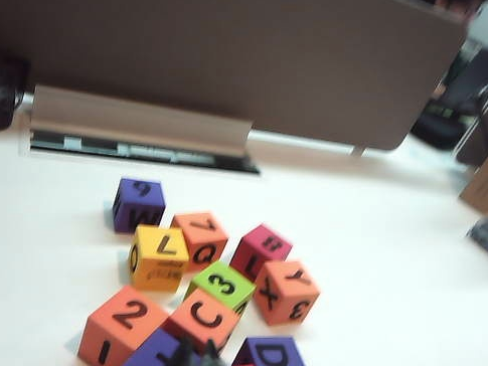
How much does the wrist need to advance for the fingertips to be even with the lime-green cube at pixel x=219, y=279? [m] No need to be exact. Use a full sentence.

To be level with the lime-green cube at pixel x=219, y=279, the gripper must still advance 0.29 meters.

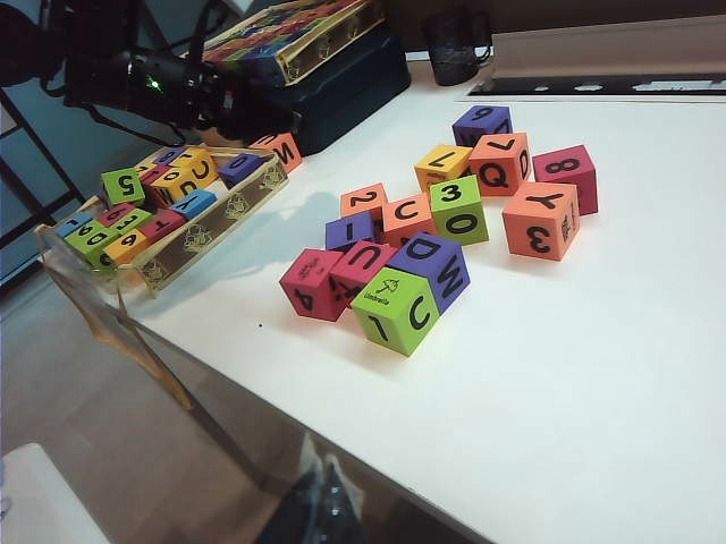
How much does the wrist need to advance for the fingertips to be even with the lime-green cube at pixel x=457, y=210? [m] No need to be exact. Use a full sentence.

To be level with the lime-green cube at pixel x=457, y=210, the gripper must still advance 0.41 meters.

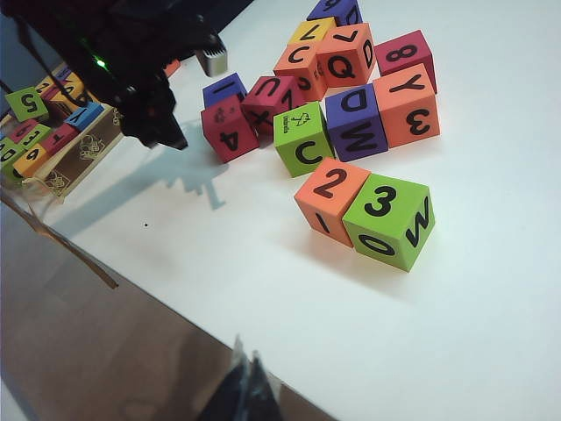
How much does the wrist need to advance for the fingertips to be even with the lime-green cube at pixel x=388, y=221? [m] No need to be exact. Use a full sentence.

To be level with the lime-green cube at pixel x=388, y=221, the gripper must still advance 0.19 meters.

